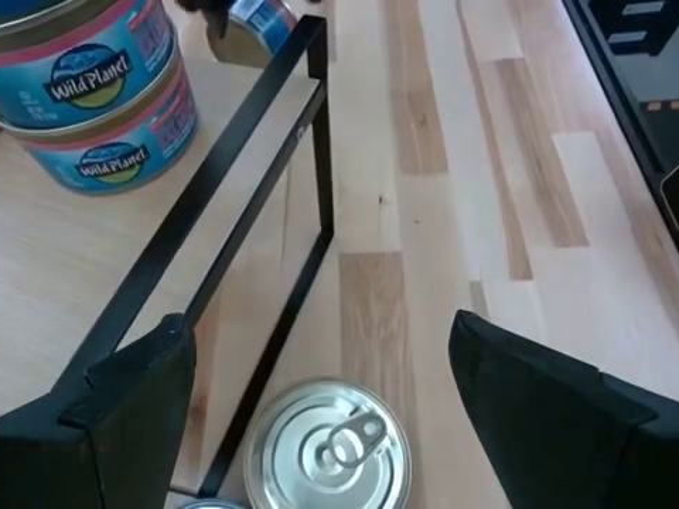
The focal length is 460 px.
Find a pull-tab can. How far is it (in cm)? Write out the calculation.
Pixel: (333, 446)
Edges: (244, 443), (408, 443)
Size in the image = 408 - 244 = 164 px
Real size ≈ 8.7 cm
Depth = focal length * real size / size in the image = 460 * 8.7 / 164 = 24.4 cm
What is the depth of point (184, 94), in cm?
20.0
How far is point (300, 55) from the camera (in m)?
0.19
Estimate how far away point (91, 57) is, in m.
0.15
